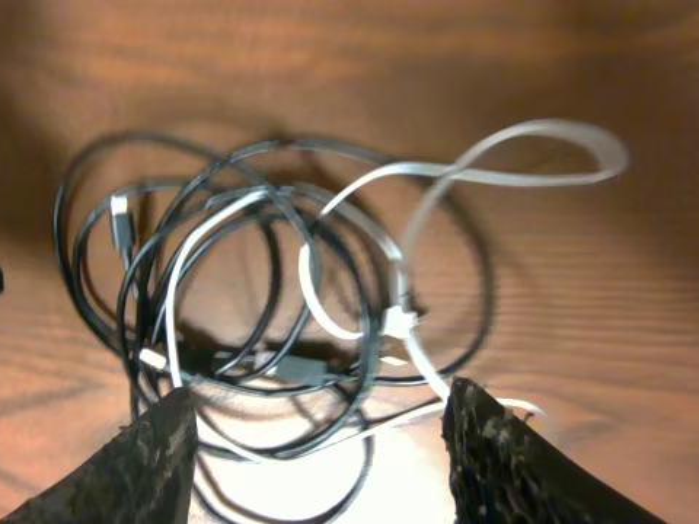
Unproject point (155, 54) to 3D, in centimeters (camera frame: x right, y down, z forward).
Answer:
(-11.3, -12.0, 26.4)

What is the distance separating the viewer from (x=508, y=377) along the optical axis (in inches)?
9.68

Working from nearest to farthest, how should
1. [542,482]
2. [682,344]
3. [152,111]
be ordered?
[542,482] < [682,344] < [152,111]

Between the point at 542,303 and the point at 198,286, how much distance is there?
0.596 feet

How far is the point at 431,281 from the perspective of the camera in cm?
24.9

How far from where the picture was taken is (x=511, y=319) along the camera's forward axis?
246mm

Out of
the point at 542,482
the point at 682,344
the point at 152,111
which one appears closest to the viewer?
the point at 542,482

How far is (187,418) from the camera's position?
8.2 centimetres

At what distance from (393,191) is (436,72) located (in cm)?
6.6

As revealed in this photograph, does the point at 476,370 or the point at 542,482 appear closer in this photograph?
the point at 542,482

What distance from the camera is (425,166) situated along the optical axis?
0.819 feet

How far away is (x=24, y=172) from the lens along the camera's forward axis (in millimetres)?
270

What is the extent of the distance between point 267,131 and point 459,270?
0.127 meters

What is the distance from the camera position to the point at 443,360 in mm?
249

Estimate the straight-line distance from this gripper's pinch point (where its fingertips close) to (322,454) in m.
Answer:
0.174

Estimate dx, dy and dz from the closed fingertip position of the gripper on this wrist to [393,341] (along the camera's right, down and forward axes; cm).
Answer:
(3.1, 0.7, 15.6)

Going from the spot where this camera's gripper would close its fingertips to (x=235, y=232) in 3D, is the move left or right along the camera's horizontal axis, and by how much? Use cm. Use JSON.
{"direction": "left", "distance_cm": 5.6}

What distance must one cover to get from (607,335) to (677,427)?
0.175 ft

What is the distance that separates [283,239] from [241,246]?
0.024 m

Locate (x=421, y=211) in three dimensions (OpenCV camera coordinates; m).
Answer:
(0.037, -0.026, 0.250)

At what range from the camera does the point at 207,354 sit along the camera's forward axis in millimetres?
259

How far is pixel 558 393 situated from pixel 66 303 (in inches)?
10.88

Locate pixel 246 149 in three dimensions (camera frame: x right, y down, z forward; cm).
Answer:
(-5.7, -6.2, 25.7)

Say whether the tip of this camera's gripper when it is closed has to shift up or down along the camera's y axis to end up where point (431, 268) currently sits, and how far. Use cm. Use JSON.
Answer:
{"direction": "up", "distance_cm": 3.1}

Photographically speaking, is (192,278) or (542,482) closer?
(542,482)

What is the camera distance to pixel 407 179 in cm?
25.1

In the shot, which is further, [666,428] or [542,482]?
[666,428]
